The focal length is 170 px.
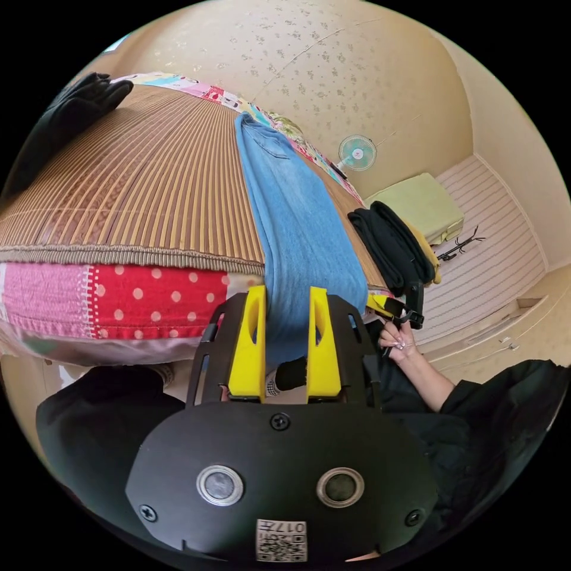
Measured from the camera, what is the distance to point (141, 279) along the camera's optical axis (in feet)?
0.30

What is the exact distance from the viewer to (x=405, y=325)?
0.31 metres

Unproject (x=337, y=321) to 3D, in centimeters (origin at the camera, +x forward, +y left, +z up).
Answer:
(9.3, -2.8, -1.7)

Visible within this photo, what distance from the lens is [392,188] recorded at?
5.730 feet

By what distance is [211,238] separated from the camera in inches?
5.40

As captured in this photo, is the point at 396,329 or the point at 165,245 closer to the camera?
the point at 165,245

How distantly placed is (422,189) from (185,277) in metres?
2.68

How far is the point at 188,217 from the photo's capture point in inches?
5.11

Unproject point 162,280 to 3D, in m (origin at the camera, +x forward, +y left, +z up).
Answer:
(0.102, 0.091, 0.008)

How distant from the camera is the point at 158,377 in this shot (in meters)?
0.35

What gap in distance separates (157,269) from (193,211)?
0.235ft

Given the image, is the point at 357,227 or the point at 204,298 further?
the point at 357,227

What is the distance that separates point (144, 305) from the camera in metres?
0.09

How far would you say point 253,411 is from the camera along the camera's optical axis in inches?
1.90

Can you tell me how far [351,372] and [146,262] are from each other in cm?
14.3

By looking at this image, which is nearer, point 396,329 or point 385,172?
point 396,329

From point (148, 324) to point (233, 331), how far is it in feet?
0.25

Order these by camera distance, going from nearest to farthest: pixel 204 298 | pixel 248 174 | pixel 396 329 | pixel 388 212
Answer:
pixel 204 298
pixel 248 174
pixel 396 329
pixel 388 212

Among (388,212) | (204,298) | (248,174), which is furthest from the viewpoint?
(388,212)

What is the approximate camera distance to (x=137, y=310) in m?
0.09

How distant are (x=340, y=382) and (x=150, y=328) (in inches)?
5.15

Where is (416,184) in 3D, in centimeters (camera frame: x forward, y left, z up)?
(157.4, -170.3, 143.7)

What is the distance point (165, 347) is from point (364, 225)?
646 millimetres
